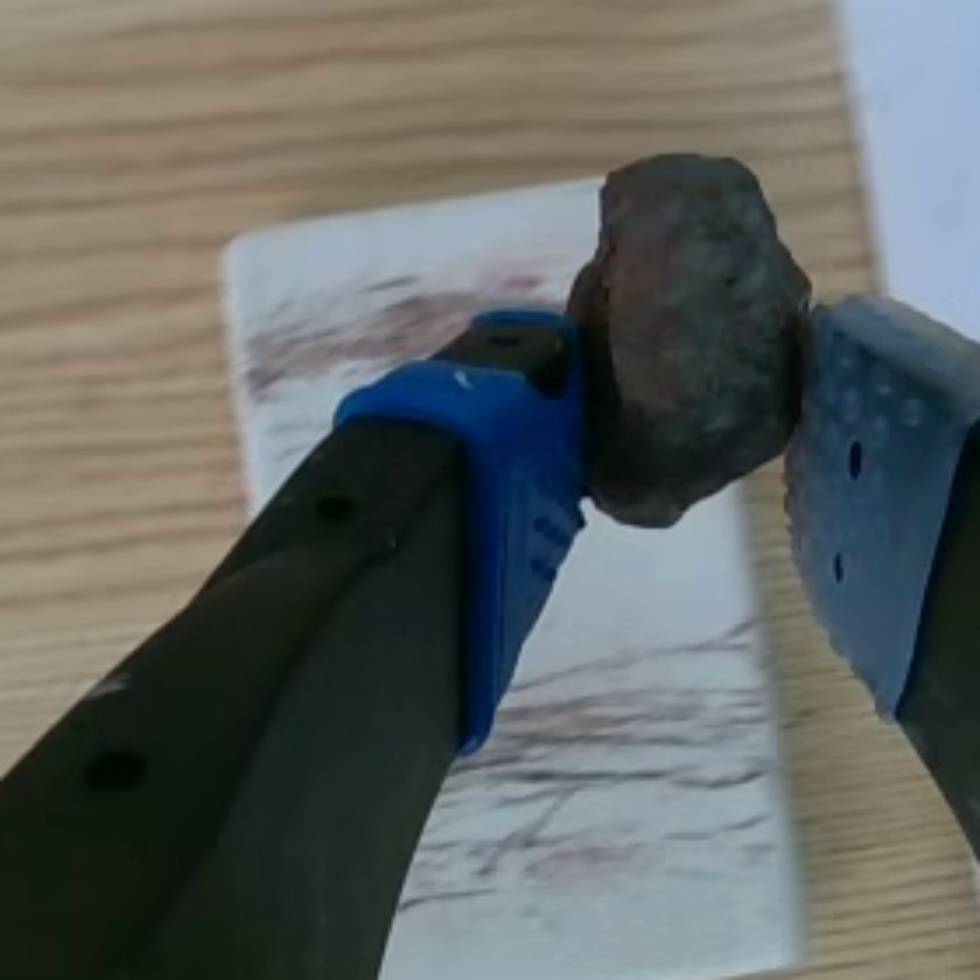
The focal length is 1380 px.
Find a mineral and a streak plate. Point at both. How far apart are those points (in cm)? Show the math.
Mineral: at (684, 327), depth ≈ 12.6 cm
Streak plate: at (642, 712), depth ≈ 16.5 cm
Gap in the image plane ≈ 4.5 cm
Depth gap = 16.5 − 12.6 = 3.9 cm
Total distance = √(gap in the image plane² + depth gap²) = √(4.5² + 3.9²) = 6.0 cm
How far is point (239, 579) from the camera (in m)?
0.09
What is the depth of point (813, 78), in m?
0.18
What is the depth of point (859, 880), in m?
0.17
